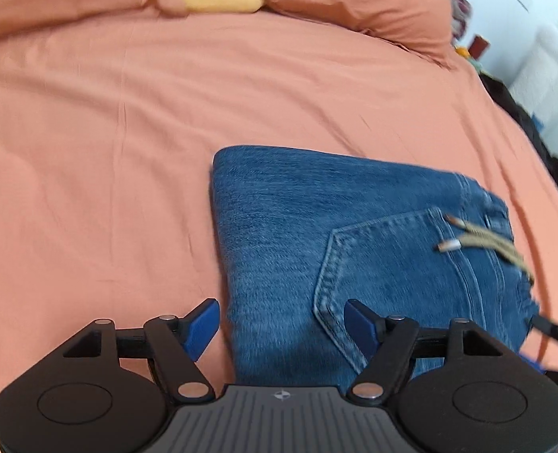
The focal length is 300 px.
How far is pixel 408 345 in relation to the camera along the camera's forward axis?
0.08 metres

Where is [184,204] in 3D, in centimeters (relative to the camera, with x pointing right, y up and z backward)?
(-7.9, 1.8, -23.8)

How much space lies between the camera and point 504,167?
0.46 m

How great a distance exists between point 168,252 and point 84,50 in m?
0.38

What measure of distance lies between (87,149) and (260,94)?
0.21 m

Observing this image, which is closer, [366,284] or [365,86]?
[366,284]

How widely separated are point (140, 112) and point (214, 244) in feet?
0.58

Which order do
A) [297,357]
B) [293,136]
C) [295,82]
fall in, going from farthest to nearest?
1. [295,82]
2. [293,136]
3. [297,357]

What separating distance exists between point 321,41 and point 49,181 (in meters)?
0.53

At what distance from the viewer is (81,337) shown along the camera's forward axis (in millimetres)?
76

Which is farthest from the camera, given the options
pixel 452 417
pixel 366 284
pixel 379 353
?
pixel 366 284

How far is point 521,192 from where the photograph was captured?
0.44 metres

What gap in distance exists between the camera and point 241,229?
214 millimetres

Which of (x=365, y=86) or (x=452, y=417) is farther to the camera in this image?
(x=365, y=86)

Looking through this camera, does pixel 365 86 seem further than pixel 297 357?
Yes

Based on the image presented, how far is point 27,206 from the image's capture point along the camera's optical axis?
190 millimetres

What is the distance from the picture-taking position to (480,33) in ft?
3.38

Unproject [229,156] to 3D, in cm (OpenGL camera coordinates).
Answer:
(-4.3, 6.1, -24.9)

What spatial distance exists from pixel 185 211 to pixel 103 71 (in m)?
0.26

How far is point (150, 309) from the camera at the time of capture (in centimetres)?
18.7

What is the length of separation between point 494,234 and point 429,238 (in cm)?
9.3

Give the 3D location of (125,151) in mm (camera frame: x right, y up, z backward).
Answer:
(-146, 72, -249)

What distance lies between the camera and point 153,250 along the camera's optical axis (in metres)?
0.21
